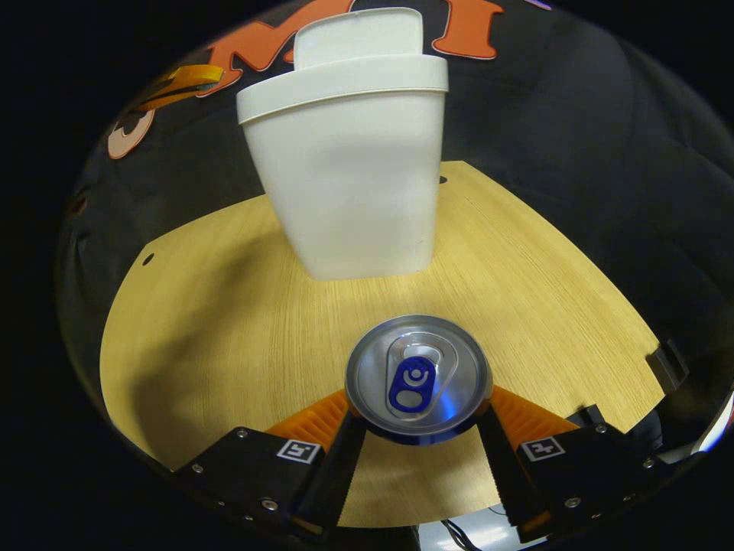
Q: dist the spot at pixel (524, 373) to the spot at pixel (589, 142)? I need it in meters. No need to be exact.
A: They're about 0.64 metres apart.
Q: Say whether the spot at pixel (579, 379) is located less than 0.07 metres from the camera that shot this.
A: no
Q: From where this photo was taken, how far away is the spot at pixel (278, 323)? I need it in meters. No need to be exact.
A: Estimated at 0.28 metres.
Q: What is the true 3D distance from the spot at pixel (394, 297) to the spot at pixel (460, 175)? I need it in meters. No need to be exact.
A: About 0.40 metres apart.
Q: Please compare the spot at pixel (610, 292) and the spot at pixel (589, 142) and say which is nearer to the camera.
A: The closer one is the spot at pixel (610, 292).
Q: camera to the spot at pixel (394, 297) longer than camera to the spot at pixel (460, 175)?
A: no
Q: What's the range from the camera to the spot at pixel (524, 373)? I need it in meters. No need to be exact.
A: Roughly 0.18 metres from the viewpoint.
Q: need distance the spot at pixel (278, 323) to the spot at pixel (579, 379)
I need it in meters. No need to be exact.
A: Roughly 0.34 metres.
